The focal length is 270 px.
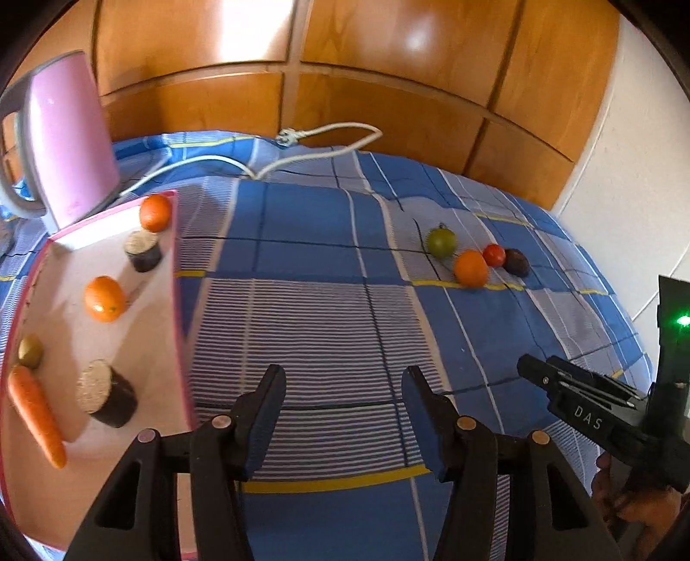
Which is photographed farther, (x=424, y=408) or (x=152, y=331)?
(x=152, y=331)

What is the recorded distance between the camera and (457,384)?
171mm

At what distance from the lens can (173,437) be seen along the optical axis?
2.62 inches

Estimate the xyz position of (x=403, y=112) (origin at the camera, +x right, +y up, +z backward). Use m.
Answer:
(0.110, 0.337, -0.377)

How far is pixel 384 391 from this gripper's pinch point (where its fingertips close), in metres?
0.045

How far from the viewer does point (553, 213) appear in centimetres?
58.6

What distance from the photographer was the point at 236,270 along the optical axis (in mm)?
205

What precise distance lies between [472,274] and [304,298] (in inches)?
6.15

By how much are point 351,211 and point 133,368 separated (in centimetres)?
25.4

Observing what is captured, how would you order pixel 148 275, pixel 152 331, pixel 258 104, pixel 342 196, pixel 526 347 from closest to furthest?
pixel 152 331 < pixel 148 275 < pixel 526 347 < pixel 342 196 < pixel 258 104

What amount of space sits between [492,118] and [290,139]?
1.340 feet

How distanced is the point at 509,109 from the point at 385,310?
0.534 meters

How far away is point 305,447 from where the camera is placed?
0.129 metres

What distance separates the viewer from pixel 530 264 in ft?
1.016

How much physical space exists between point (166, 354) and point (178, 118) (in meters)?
0.419

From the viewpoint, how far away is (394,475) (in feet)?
0.407

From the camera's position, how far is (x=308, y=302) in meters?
0.199

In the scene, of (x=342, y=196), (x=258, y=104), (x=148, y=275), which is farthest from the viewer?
(x=258, y=104)

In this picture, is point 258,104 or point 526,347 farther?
point 258,104

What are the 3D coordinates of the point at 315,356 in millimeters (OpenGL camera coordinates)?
(-17, -36, -168)

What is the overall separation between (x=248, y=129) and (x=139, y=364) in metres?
0.408

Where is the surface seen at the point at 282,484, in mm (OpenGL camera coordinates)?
(-32, -96, -112)

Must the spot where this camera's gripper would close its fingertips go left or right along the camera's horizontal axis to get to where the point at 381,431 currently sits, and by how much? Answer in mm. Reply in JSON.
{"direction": "right", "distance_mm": 23}

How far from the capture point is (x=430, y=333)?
19.9 cm

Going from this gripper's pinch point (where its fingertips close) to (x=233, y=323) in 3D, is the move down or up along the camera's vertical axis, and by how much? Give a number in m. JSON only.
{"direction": "up", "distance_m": 0.019}

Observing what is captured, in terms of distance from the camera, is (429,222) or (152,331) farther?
(429,222)

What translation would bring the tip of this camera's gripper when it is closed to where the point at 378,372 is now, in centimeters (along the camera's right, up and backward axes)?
(2.4, -1.2, -3.9)
